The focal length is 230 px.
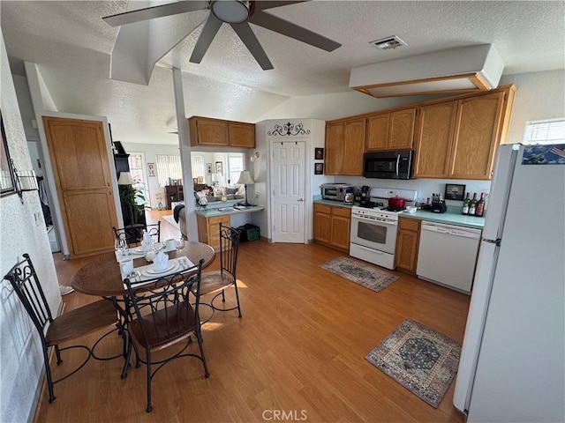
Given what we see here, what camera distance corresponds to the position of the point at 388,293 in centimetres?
288

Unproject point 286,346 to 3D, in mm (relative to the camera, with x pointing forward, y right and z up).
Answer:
(2053, 35, -1209)

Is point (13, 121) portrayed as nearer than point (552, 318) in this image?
No

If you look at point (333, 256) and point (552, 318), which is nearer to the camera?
point (552, 318)

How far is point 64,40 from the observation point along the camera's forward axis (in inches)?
109

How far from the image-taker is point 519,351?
1.21 meters

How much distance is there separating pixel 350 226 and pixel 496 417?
277 cm

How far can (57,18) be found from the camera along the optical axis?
235 centimetres

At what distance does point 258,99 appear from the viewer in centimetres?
527

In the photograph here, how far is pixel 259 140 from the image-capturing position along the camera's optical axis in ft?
14.9

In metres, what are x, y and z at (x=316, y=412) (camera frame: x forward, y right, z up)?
(1.52, 0.22, -1.33)

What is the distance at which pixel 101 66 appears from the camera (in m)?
3.48

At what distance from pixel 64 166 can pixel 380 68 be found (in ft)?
16.3

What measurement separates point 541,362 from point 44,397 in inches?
120

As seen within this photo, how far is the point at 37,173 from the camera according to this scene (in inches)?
167

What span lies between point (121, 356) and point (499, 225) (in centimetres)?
287

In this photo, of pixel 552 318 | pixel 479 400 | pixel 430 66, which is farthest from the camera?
pixel 430 66

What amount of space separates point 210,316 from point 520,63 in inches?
170

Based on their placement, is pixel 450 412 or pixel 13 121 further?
pixel 13 121

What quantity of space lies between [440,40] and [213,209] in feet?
13.1

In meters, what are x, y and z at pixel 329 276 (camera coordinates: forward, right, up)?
(3.32, 0.68, -0.94)

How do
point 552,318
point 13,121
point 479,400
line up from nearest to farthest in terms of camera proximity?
1. point 552,318
2. point 479,400
3. point 13,121

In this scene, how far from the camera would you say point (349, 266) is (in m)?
3.61
